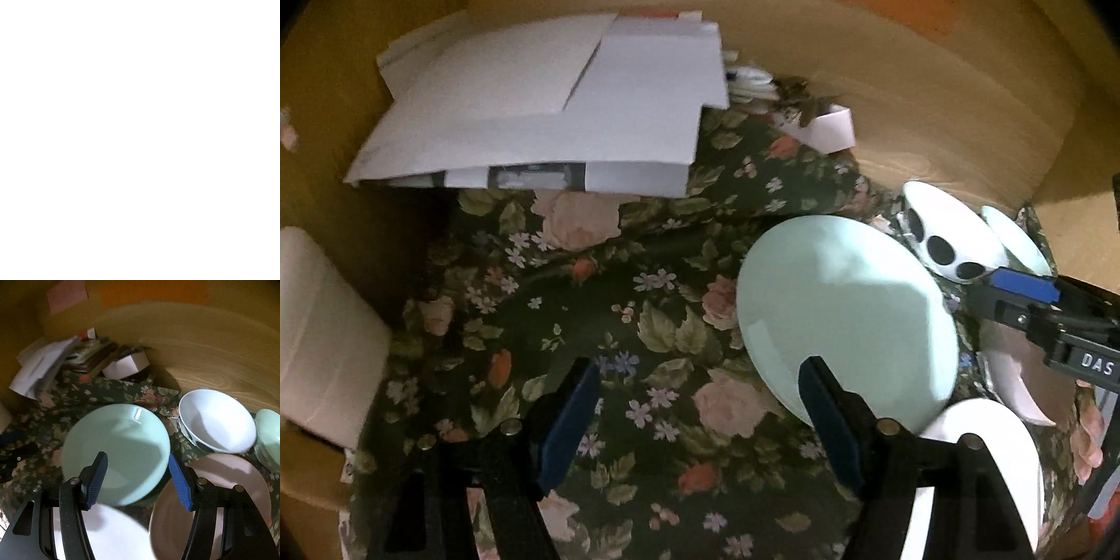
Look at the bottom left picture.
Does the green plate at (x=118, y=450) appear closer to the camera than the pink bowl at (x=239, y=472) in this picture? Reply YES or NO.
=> NO
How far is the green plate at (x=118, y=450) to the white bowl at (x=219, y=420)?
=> Approx. 20.8 cm
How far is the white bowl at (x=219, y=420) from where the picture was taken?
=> Approx. 24.1 cm
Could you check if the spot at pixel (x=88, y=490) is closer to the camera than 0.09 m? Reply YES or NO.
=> YES
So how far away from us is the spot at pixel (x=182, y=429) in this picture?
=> Approx. 21.5 cm
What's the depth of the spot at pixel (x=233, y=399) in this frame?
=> Approx. 23.3 cm
